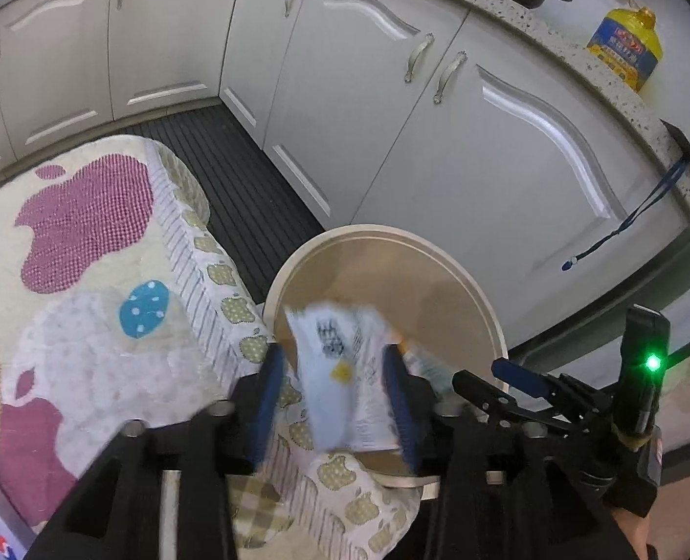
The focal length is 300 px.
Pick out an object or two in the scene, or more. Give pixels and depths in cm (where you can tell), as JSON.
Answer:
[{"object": "cloth-covered tabletop", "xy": [68, 304]}, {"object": "white snack packet", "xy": [337, 368]}, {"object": "round beige bin", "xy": [478, 294], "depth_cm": 33.3}]

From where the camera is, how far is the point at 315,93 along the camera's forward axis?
2.064 feet

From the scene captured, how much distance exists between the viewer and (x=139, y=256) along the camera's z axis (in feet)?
0.500

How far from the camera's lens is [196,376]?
133 millimetres

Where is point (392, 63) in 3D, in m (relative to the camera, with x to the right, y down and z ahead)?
(0.092, -0.398, 0.445)

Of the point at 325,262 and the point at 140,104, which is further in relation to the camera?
the point at 140,104

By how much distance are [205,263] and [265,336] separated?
5.8 cm

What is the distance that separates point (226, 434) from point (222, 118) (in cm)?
126.4

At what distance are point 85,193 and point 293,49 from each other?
0.708 metres

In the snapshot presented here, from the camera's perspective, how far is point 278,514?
11.0 cm

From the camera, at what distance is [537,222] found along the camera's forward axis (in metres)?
0.382

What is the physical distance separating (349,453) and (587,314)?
1.680ft

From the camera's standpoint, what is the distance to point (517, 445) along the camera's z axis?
0.216 ft

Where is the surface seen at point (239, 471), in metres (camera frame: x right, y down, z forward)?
(-0.027, 0.051, 0.064)

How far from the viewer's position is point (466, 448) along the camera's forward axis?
63 mm

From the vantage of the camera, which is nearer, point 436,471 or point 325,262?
point 436,471

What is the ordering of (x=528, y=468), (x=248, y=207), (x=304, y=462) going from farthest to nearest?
(x=248, y=207) → (x=304, y=462) → (x=528, y=468)

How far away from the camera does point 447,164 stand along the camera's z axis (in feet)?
1.533
